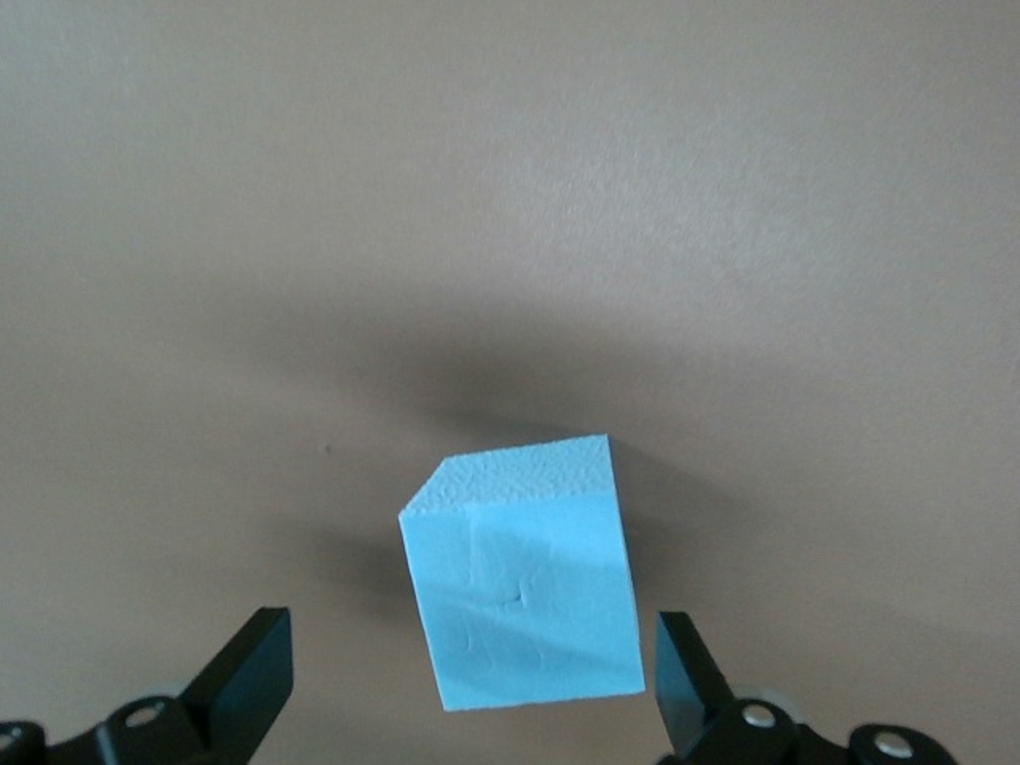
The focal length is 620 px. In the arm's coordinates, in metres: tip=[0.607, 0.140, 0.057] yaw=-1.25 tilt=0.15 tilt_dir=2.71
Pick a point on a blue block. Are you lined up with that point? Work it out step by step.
Blue block: pixel (515, 549)
Going straight down, the gripper lands at: (476, 622)
Gap right in the image ≈ 0.011 m
Gap up in the image ≈ 0.024 m
Image right, in the arm's axes = (cos(yaw), sin(yaw)) = (cos(-1.25), sin(-1.25)) = (0.315, -0.949)
Image up, in the arm's axes = (-sin(yaw), cos(yaw)) = (0.949, 0.315)
Move = gap right * image right + gap up * image up = 0.011 * (0.315, -0.949) + 0.024 * (0.949, 0.315) = (0.026, -0.003) m
New position = tip + move = (0.607, 0.140) + (0.026, -0.003) = (0.633, 0.137) m
Length of the move = sqrt(0.026^2 + (-0.003)^2) = 0.026 m
Lined up (within 0.02 m)? 0.026 >= 0.02, so no
